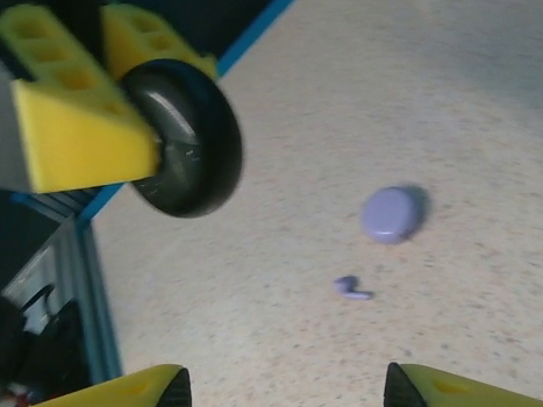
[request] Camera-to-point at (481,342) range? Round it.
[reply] about 29 cm
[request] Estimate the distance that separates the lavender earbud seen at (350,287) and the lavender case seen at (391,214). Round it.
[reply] about 7 cm
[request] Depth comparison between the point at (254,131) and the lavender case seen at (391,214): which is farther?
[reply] the point at (254,131)
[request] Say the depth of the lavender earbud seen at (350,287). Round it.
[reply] about 37 cm
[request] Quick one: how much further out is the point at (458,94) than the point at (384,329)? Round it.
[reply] about 7 cm
